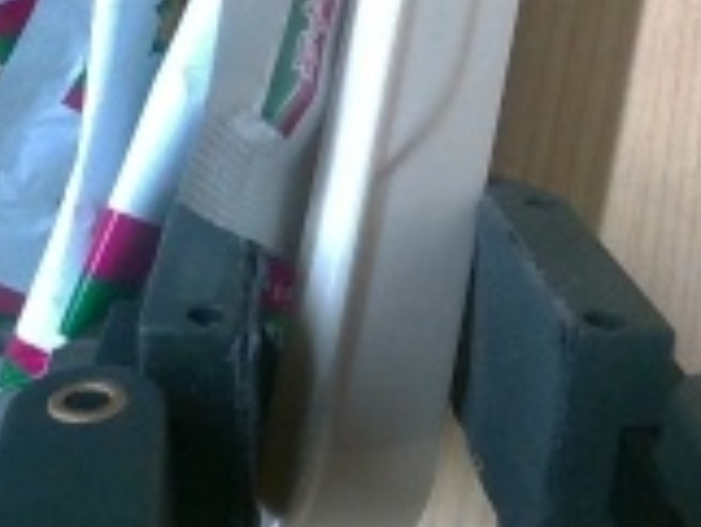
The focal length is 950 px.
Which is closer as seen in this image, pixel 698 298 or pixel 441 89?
pixel 441 89

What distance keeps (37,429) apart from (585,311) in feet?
0.139

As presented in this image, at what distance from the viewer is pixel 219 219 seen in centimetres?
8.7

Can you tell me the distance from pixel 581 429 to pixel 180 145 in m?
0.043

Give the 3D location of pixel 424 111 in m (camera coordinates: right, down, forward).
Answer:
(0.007, -0.014, 0.087)

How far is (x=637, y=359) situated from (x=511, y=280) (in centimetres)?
1.4

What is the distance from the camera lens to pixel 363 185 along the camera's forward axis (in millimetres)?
85

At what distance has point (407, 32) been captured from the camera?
0.085m

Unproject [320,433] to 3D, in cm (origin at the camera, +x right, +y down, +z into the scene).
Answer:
(-0.3, 1.5, 8.5)

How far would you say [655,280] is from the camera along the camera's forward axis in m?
0.126

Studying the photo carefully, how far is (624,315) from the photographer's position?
0.248 feet

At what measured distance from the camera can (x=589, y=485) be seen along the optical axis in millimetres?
78

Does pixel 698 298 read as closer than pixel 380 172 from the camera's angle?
No

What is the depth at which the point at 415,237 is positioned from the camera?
3.47 inches

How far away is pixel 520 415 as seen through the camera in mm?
82

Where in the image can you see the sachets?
(6, 32)

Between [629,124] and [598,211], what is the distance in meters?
0.013
